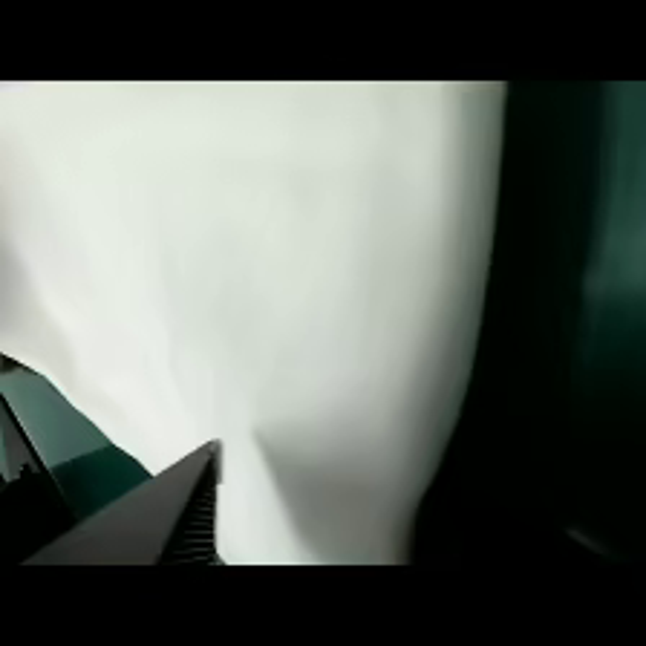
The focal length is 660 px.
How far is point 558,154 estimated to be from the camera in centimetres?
9.8

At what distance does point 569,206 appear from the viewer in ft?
0.325

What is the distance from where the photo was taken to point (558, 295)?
0.345 ft

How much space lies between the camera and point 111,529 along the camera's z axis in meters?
0.115

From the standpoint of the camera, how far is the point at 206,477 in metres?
0.141

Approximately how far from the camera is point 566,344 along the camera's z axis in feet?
0.350

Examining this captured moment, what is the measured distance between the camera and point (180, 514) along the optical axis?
0.395 ft

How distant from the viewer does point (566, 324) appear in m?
0.106
